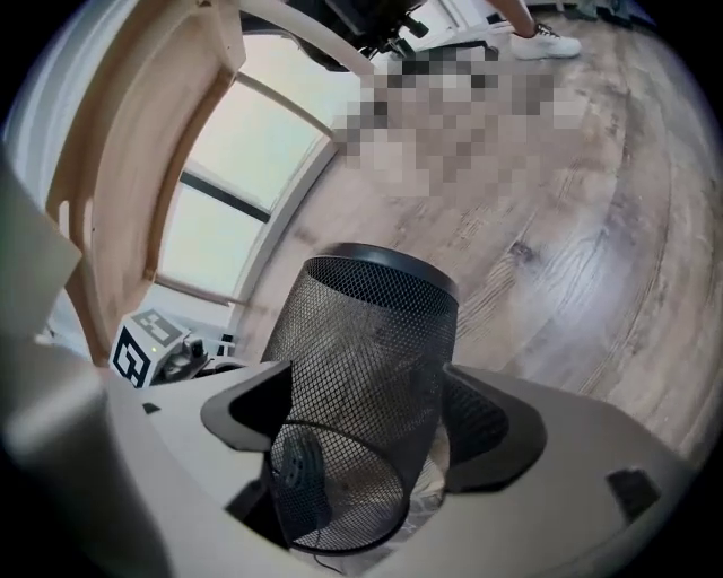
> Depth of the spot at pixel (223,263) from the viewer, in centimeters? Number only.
116.8
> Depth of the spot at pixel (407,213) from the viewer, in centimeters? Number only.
34.6
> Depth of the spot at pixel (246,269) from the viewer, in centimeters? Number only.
111.5
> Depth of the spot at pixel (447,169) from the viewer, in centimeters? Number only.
30.2
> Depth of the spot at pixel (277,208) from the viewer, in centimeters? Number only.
102.1
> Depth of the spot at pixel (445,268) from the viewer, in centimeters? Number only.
25.7
